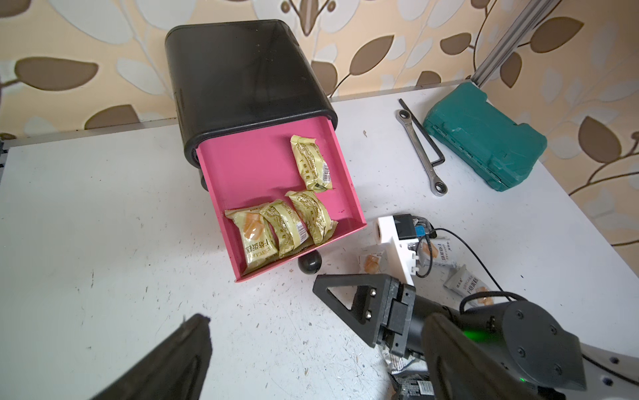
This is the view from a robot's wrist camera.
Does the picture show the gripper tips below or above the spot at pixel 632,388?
Above.
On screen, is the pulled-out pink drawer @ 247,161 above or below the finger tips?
Above.
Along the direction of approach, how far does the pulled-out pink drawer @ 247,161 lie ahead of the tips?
Roughly 8.9in.
